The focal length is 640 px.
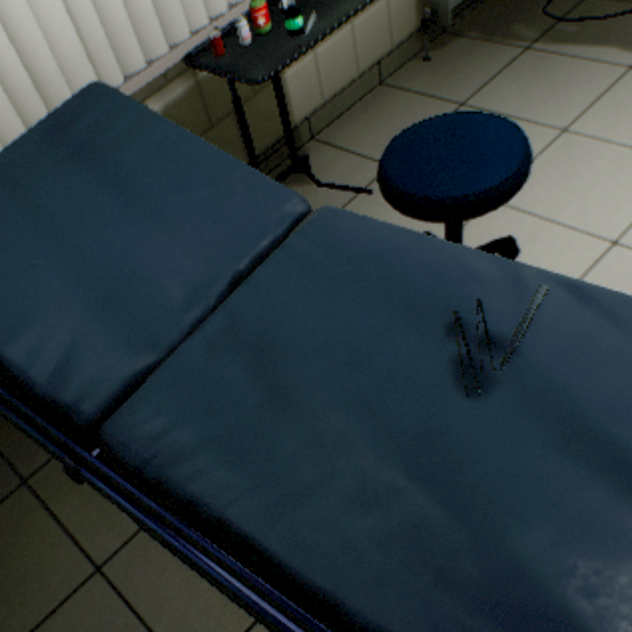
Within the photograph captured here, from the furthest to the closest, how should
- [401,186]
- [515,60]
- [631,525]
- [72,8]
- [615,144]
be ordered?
[515,60]
[615,144]
[72,8]
[401,186]
[631,525]

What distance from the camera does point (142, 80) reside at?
237 cm

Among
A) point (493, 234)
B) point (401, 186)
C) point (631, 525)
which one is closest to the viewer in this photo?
point (631, 525)

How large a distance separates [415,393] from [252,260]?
1.70 feet

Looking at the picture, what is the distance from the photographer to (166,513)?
112 centimetres

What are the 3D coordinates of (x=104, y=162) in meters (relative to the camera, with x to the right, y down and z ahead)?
(-0.51, -0.35, 1.56)

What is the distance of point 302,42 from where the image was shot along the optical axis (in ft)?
7.35

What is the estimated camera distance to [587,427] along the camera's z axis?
100 cm

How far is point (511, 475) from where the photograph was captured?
96 cm

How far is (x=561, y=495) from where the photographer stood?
0.92 meters

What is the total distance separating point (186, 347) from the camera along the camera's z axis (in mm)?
1256

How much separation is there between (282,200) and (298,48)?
92 centimetres

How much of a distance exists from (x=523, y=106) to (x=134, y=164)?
2.08m

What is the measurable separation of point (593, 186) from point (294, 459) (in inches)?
80.1

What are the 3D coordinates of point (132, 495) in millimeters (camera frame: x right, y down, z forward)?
(-356, 349, 1170)

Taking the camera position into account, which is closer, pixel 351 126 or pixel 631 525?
pixel 631 525

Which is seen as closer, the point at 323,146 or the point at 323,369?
the point at 323,369

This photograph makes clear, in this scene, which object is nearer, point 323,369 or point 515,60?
point 323,369

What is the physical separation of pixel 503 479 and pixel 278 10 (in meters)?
2.02

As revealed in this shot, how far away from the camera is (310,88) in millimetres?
3137

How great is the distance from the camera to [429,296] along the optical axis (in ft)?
4.08

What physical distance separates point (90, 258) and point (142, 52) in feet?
4.07

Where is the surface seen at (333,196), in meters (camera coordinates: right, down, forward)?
(0.07, -0.49, 2.90)
